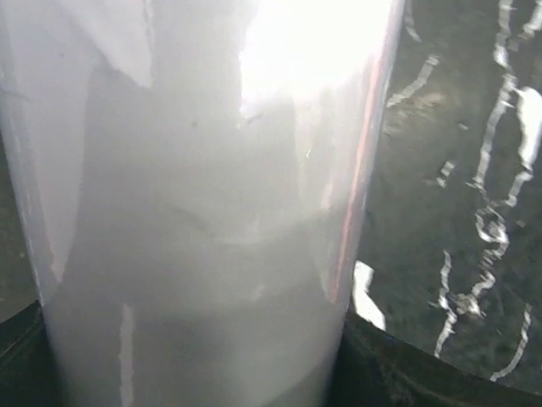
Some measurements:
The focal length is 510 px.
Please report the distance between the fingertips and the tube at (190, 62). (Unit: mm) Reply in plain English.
Measured at the fingertips, my distance to the tube at (190, 62) is 101 mm.
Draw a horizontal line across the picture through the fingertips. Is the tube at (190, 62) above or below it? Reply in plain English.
In the picture, the tube at (190, 62) is above the fingertips.
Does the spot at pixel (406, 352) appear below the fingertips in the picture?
Yes.
